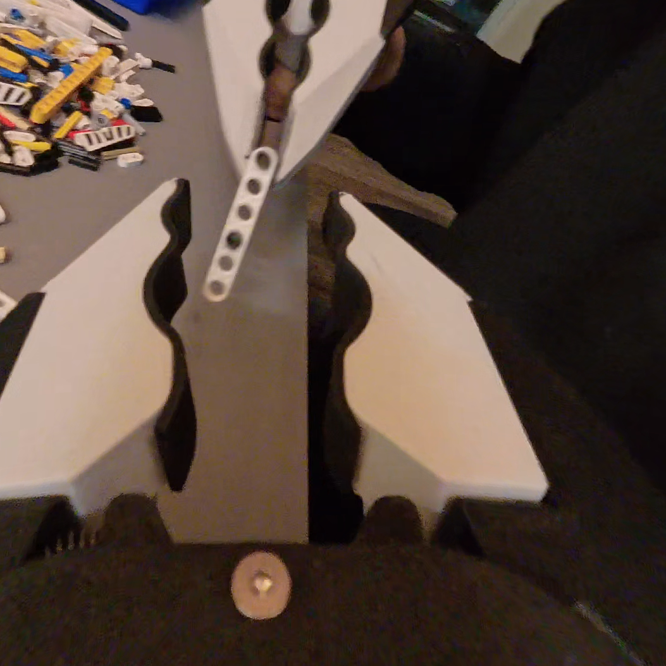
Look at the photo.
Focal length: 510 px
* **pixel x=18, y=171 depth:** 23.4 centimetres
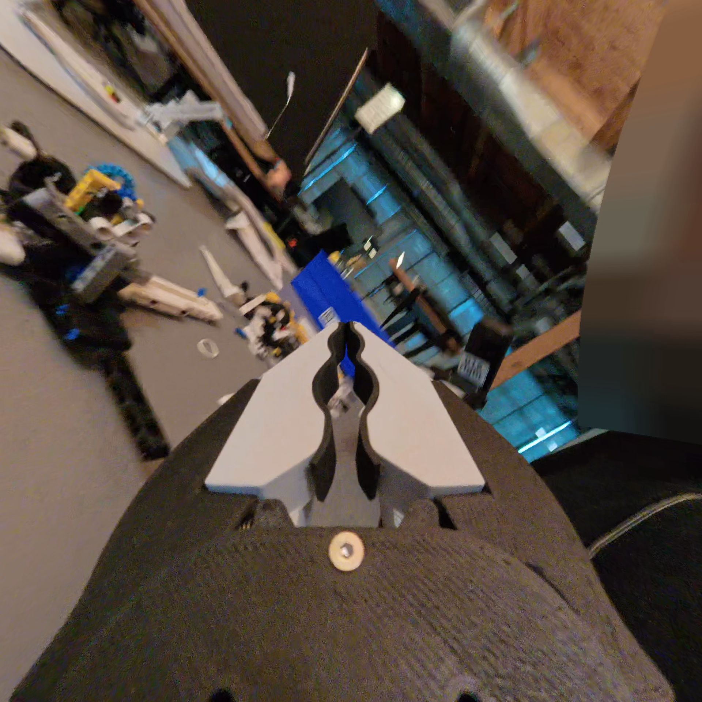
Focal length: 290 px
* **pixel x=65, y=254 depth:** 14.2 centimetres
